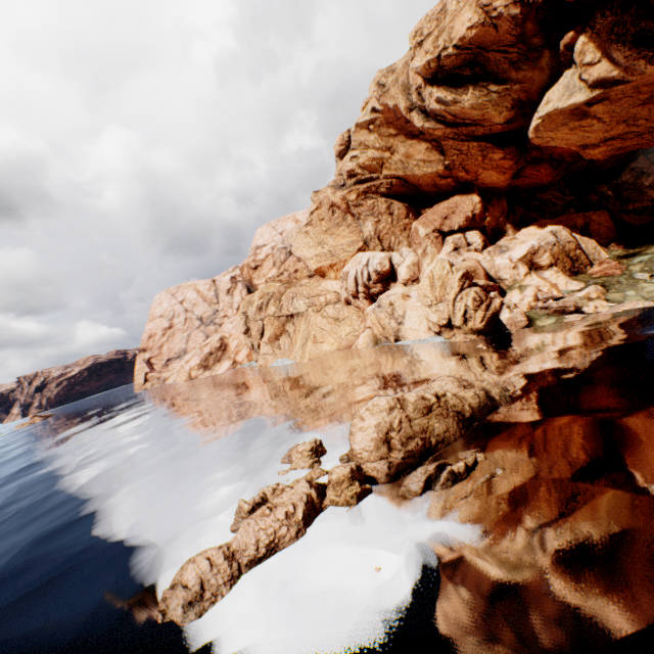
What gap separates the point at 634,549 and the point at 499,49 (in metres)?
34.3

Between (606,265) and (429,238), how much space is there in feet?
59.0

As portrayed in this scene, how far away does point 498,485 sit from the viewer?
1065 centimetres

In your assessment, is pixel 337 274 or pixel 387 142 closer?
pixel 387 142

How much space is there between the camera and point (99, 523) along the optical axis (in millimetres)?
16578

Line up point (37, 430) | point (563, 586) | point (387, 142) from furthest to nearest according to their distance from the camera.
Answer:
point (37, 430)
point (387, 142)
point (563, 586)

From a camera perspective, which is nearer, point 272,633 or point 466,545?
point 272,633

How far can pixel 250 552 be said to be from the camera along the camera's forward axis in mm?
10391

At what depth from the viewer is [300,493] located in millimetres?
12406

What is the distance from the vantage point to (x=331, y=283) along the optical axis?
6203cm

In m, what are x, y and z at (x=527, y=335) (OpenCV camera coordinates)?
(16.71, 0.72, 27.22)

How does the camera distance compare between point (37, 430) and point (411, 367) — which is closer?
point (411, 367)

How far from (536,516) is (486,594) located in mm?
2887

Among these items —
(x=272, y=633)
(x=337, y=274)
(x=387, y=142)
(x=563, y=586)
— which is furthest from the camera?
(x=337, y=274)

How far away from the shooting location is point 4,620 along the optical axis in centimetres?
1138

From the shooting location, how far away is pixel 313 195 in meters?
60.3

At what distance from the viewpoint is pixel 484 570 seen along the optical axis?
7855 mm

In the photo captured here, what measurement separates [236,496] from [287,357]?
41619mm

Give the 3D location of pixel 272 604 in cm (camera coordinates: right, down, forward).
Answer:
(-146, 741, 873)

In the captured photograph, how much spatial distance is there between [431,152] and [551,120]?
48.5 feet

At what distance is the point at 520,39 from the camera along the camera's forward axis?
2564 cm

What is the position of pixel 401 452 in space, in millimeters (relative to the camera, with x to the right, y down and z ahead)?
(2938, 4965, 12969)

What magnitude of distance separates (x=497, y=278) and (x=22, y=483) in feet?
165
